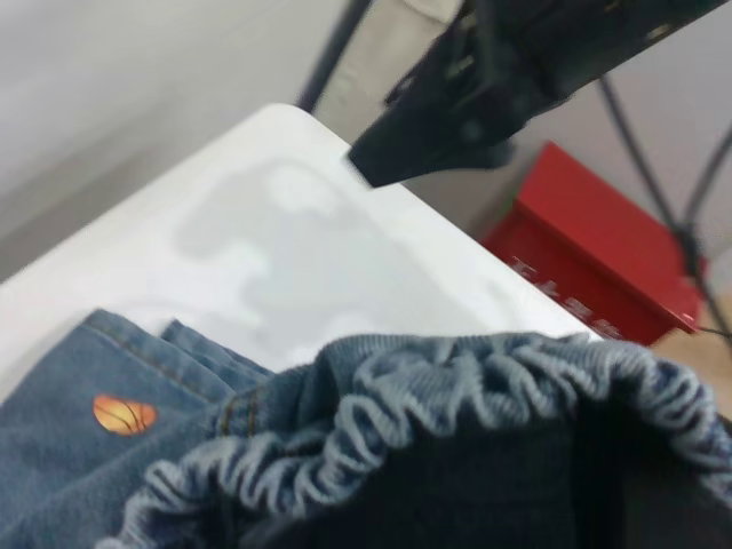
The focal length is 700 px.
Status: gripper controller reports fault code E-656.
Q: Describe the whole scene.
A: Blue denim clothing with a ruffled elastic edge and a small orange basketball design is on a white table. A blurry dark gripper reaches in from the top right and casts a shadow on the table. Beyond the table's edge is a red box with pale lettering.
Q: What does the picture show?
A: A folded piece of blue denim with a gathered waistband lies on a white surface, with a dark gripper above it.
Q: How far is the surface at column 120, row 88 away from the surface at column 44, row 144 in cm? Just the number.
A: 7.5
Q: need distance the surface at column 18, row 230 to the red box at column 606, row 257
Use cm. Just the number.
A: 91.2
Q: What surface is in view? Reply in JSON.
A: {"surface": "white tabletop"}
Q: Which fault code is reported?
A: E-656
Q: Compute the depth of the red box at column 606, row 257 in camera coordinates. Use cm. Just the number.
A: 116.6
